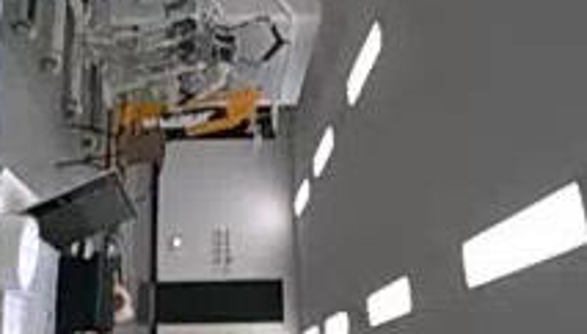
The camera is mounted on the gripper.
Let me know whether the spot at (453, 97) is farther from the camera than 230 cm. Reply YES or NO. YES
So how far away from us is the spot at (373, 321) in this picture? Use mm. around 5939 mm
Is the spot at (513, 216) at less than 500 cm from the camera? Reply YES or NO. YES
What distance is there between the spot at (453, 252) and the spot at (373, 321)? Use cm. around 205.4 cm
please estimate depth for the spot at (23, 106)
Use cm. around 354.3 cm
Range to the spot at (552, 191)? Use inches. around 117.3 in
